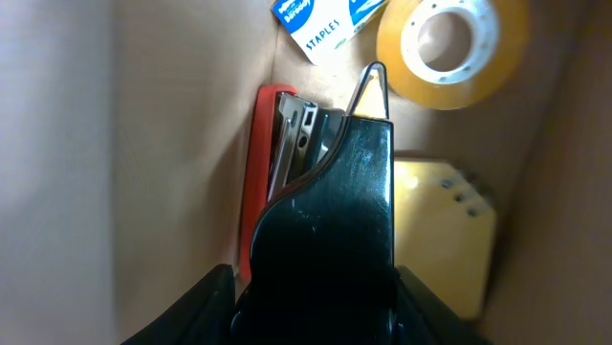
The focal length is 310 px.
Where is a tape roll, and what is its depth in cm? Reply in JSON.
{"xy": [451, 65], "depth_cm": 12.9}
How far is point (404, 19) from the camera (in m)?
0.123
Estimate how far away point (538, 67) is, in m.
0.131
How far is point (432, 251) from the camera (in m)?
0.147
